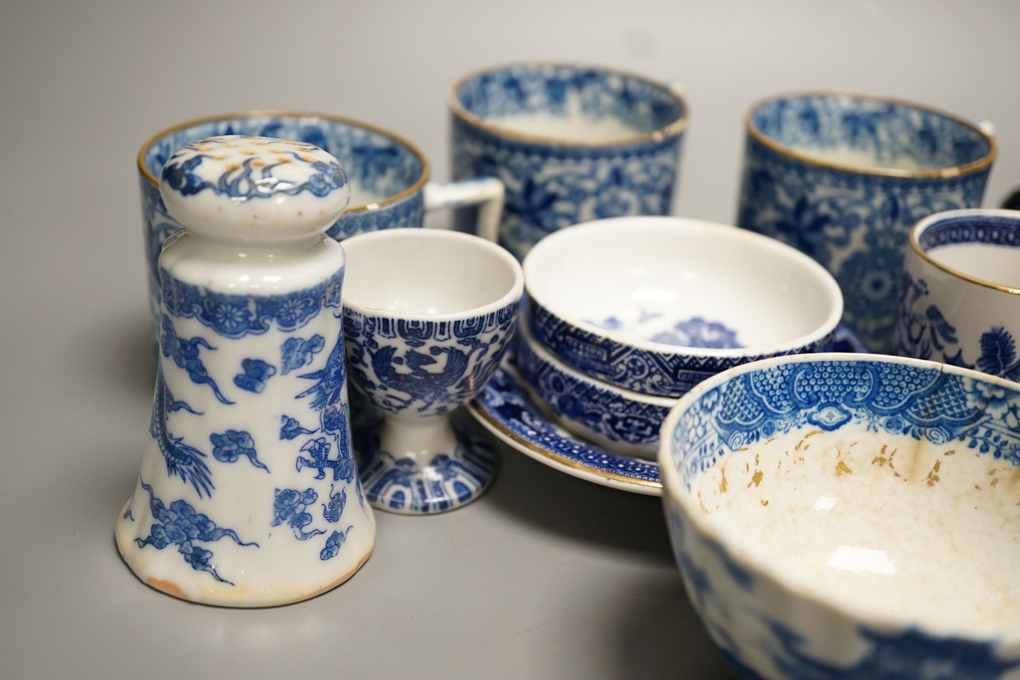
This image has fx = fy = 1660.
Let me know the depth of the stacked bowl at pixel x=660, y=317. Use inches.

It's 20.4 inches away.

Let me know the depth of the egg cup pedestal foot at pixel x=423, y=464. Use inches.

It's 18.2 inches away.

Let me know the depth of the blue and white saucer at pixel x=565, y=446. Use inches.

It's 17.3 inches away.

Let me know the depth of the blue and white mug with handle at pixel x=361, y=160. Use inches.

It's 20.6 inches away.

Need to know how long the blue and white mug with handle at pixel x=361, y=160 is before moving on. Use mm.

I make the blue and white mug with handle at pixel x=361, y=160 about 111 millimeters.

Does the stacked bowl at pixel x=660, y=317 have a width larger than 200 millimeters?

No.

